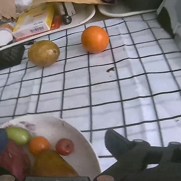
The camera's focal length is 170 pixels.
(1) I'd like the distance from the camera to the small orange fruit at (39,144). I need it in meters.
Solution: Roughly 0.202 m
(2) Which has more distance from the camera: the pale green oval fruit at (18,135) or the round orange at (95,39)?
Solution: The round orange
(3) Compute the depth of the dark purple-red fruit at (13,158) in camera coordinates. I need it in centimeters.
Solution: Roughly 16.5 cm
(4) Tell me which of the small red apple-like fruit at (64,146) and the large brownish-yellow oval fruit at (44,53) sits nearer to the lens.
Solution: The small red apple-like fruit
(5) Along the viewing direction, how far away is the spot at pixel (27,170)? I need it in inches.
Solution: Roughly 7.0 in
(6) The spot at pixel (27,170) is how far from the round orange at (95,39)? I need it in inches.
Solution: Roughly 9.2 in
